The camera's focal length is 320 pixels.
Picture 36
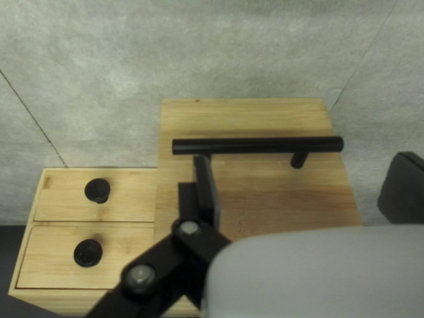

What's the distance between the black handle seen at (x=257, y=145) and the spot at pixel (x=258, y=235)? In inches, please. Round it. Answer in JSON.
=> {"result_in": 3}
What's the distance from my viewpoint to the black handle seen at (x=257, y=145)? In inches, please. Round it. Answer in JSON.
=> {"result_in": 10}
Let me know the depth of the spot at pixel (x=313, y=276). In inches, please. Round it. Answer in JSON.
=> {"result_in": 3}
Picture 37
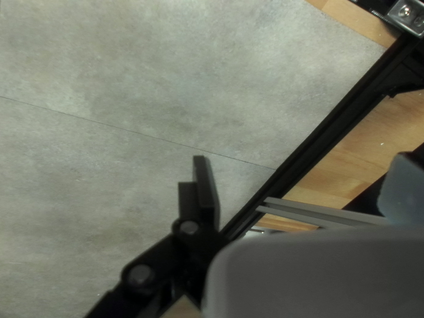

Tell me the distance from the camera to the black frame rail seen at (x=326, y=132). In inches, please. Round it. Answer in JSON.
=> {"result_in": 13}
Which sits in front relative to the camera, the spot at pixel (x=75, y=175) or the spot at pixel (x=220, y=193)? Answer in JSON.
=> {"result": "spot at pixel (x=75, y=175)"}
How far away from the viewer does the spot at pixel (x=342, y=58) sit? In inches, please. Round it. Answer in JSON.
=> {"result_in": 11}
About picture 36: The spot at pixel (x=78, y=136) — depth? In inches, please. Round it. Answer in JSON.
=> {"result_in": 14}
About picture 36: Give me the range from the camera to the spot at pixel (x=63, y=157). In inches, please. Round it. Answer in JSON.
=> {"result_in": 15}
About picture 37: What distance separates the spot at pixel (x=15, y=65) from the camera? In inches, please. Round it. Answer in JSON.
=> {"result_in": 9}
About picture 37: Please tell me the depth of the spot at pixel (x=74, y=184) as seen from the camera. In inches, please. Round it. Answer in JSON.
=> {"result_in": 13}
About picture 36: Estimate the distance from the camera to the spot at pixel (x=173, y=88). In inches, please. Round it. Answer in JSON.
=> {"result_in": 12}
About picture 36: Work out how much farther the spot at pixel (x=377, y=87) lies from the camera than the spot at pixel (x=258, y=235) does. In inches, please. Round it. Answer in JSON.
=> {"result_in": 2}
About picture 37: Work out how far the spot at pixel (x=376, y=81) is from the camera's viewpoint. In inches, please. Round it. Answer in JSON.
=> {"result_in": 12}
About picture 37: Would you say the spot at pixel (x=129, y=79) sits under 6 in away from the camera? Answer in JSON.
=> {"result": false}
